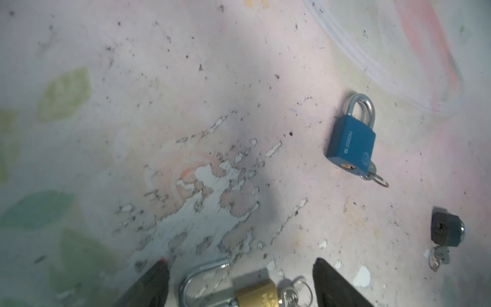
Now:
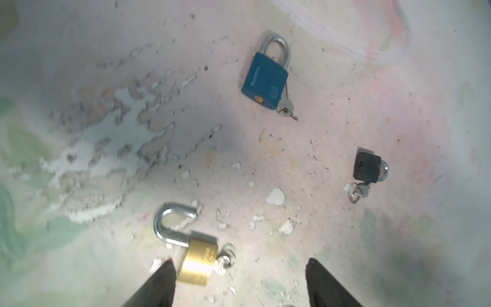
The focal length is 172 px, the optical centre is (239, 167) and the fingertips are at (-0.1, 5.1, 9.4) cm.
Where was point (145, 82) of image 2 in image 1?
[229, 155]
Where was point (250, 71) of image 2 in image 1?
[338, 135]
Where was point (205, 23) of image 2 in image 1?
[289, 83]
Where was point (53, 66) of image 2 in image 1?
[126, 147]
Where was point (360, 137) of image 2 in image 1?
[433, 194]
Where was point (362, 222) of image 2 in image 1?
[443, 292]
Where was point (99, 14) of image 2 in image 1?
[183, 81]
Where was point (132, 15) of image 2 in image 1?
[217, 79]
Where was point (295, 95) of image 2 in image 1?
[375, 155]
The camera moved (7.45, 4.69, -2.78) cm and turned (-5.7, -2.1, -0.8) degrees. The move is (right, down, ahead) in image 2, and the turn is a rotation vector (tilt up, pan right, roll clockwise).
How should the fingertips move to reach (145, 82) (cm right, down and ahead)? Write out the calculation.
Match in image 1: (229, 155)
Lens distortion: small
Corrected for the turn = (229, 155) rotated by (5.7, 2.1, 0.8) degrees = (236, 138)
Disparity in x = 236 - 145 = 91 px
Pixels from centre = 236 - 239 = -3 px
Depth = (focal length * move right - pixels from centre * move ahead) / disparity = (172 * 7.45 - (-3) * (-2.78)) / 91 = (1281.4 - 8.34) / 91 = 1273.06 / 91 = 14.0 cm
Right of the camera ≈ -7.6 cm
Down from the camera ≈ -6.5 cm
Offset = (right, down, depth) - fingertips = (-7.6, -6.5, 14.0) - (-0.1, 5.1, 9.4) = (-7.5, -11.6, 4.6) cm
Is that point where the fingertips would close? no
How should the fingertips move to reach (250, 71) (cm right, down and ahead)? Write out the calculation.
Match in image 1: (338, 135)
Lens distortion: small
Corrected for the turn = (338, 135) rotated by (5.7, 2.1, 0.8) degrees = (350, 117)
Disparity in x = 350 - 250 = 100 px
Pixels from centre = 350 - 239 = 111 px
Depth = (focal length * move right - pixels from centre * move ahead) / disparity = (172 * 7.45 - 111 * (-2.78)) / 100 = (1281.4 - (-308.58)) / 100 = 1589.98 / 100 = 15.9 cm
Right of the camera ≈ 1.1 cm
Down from the camera ≈ -8.3 cm
Offset = (right, down, depth) - fingertips = (1.1, -8.3, 15.9) - (-0.1, 5.1, 9.4) = (1.2, -13.4, 6.5) cm
Is that point where the fingertips would close? no
